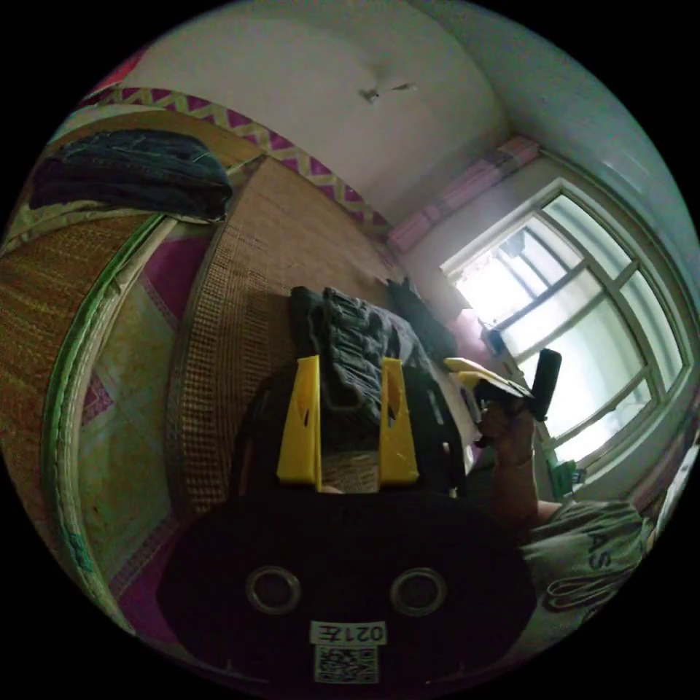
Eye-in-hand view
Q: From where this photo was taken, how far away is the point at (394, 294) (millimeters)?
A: 974 mm
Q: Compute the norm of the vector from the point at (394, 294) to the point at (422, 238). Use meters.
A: 1.446 m
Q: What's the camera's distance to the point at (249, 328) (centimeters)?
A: 28.3 cm
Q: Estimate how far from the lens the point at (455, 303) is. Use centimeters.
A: 173.9 cm
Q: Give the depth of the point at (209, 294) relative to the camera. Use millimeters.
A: 254 mm
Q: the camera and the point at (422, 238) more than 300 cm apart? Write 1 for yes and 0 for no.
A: 0
